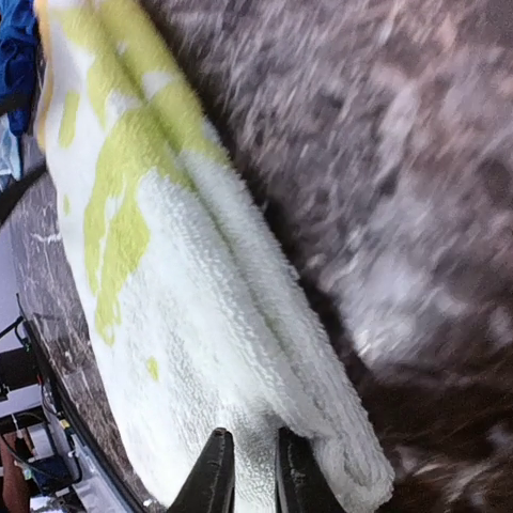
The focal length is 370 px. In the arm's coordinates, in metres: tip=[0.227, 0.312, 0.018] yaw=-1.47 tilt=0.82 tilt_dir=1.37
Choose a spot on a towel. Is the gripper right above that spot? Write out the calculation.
Towel: at (207, 337)
Going straight down, the gripper lands at: (281, 426)
Offset right in the image ≈ -0.014 m
Offset up in the image ≈ 0.030 m
Image right, in the arm's axes = (cos(yaw), sin(yaw)) = (cos(-1.47), sin(-1.47)) = (0.101, -0.995)
Image up, in the arm's axes = (-sin(yaw), cos(yaw)) = (0.995, 0.101)
Move = offset right * image right + offset up * image up = -0.014 * (0.101, -0.995) + 0.030 * (0.995, 0.101) = (0.028, 0.017) m
Target = tip + move = (0.227, 0.312) + (0.028, 0.017) = (0.255, 0.329) m
Distance to move = sqrt(0.028^2 + 0.017^2) = 0.033 m
Lined up (within 0.02 m)? 0.033 >= 0.02, so no
